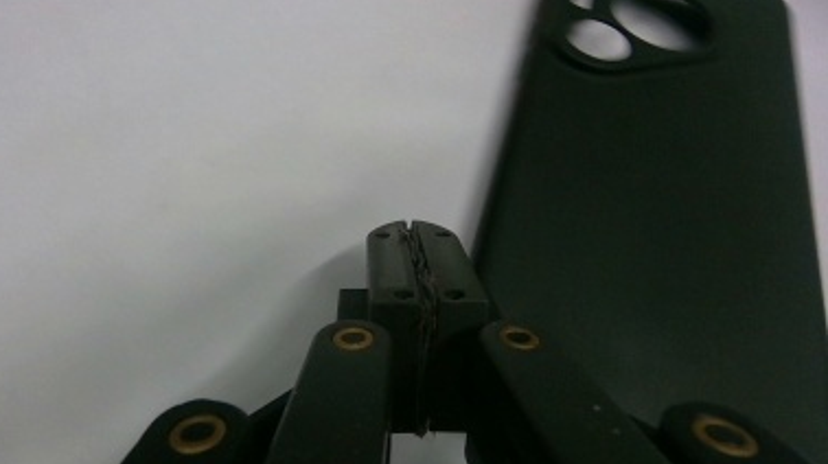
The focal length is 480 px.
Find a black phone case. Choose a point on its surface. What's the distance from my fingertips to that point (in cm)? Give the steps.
Where the fingertips would meet: at (404, 279), depth ≈ 11.4 cm
Black phone case: at (645, 257), depth ≈ 10.9 cm
Ahead = object depth − fingertip depth = 10.9 − 11.4 = -0.5 cm
Right of the fingertips ≈ 5.5 cm
Down from the fingertips ≈ -0.5 cm
Straight-line distance = √(ahead² + right² + down²) = √((-0.5)² + 5.5² + (-0.5)²) = 5.5 cm
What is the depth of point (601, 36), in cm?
14.3
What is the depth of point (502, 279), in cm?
10.0
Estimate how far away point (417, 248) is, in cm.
8.9
